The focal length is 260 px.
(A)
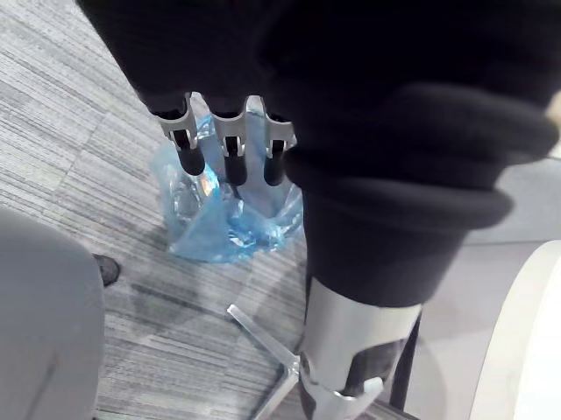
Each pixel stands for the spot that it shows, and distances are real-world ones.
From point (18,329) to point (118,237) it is 0.461 metres.
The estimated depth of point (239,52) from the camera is 0.061 metres.
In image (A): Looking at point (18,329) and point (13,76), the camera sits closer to point (18,329).
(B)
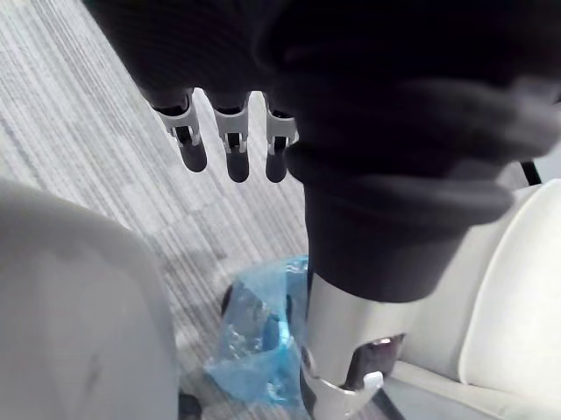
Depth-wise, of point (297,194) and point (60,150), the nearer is point (60,150).
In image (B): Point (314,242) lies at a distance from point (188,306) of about 0.564 metres.
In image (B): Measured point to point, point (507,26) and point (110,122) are 0.663 metres apart.
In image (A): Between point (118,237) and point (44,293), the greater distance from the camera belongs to point (118,237).
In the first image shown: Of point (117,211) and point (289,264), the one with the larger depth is point (289,264).
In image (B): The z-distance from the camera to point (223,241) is 0.615 metres.
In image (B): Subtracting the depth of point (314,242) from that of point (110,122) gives 0.467 metres.
